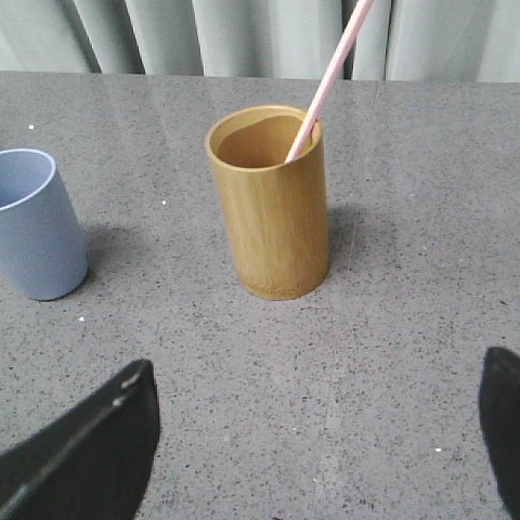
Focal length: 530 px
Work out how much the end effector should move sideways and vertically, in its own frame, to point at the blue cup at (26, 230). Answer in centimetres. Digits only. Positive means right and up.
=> (-20.7, -5.0)
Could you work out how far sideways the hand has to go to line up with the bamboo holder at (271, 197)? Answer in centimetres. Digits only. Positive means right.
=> -3.3
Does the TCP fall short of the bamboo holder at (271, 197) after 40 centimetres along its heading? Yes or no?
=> No.
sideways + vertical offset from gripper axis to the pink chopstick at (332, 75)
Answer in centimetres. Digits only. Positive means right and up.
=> (0.6, 5.4)
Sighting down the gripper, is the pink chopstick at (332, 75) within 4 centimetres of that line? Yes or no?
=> No.
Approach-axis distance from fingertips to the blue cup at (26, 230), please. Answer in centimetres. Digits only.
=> 25.7
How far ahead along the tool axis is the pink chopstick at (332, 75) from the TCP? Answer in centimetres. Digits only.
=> 26.8
